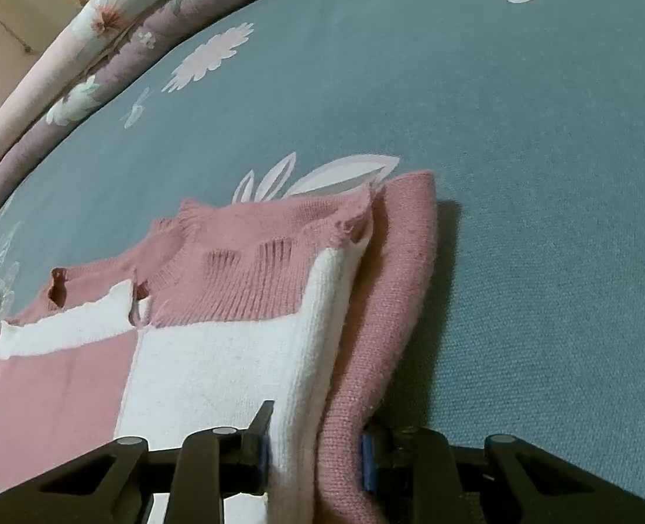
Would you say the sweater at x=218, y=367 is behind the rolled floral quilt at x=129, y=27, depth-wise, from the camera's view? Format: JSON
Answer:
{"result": false}
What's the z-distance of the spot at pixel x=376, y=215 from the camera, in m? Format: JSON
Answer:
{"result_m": 0.16}
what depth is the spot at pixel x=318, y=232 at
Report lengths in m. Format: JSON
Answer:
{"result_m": 0.16}
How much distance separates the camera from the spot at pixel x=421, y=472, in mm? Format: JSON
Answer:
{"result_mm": 76}
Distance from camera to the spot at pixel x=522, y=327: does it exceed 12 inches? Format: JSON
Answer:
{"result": false}
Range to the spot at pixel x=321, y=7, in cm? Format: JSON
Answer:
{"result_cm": 42}
